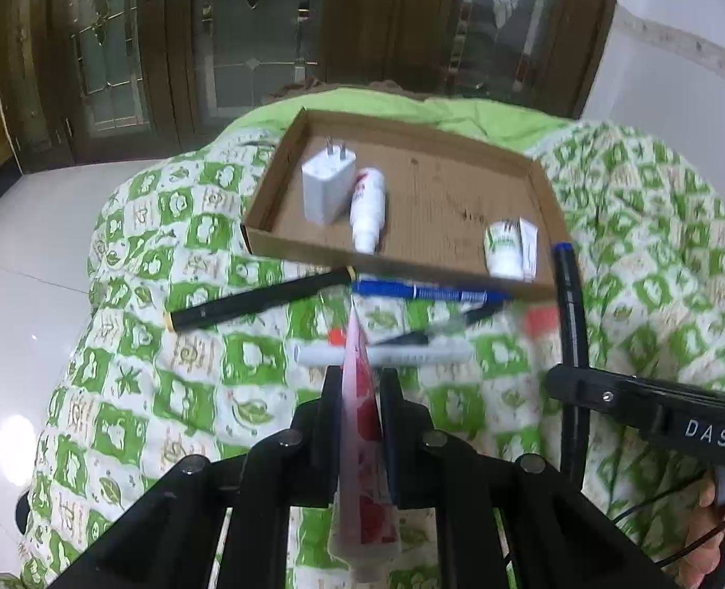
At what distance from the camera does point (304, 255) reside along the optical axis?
0.806ft

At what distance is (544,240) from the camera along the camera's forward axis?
0.314 meters

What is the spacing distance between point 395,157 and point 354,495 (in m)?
0.349

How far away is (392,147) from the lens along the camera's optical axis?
363mm

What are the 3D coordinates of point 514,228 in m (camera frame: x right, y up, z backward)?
(0.140, 0.061, -0.269)

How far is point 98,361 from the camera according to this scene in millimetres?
177

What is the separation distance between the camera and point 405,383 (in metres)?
0.212

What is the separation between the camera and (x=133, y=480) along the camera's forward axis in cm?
12.9

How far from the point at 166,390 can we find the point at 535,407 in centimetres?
26.0

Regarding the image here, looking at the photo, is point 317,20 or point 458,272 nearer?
point 458,272

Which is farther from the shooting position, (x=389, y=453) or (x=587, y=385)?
(x=587, y=385)

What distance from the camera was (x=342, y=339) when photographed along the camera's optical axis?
22.2cm

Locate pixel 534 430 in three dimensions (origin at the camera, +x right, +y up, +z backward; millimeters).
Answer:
(126, -100, -196)

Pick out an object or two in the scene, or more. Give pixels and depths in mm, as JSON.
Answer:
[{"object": "white charger", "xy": [326, 183], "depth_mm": 238}, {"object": "white marker", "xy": [407, 355], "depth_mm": 216}, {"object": "blue pen", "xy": [433, 292], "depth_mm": 251}, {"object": "pink rose-print tube", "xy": [363, 441], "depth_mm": 95}, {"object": "black marker", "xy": [256, 300], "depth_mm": 216}, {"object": "white spray bottle", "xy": [368, 209], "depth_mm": 261}]

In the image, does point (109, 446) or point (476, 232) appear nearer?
point (109, 446)

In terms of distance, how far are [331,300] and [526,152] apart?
0.382 meters

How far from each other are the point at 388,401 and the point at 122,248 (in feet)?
1.057

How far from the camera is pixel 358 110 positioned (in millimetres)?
391
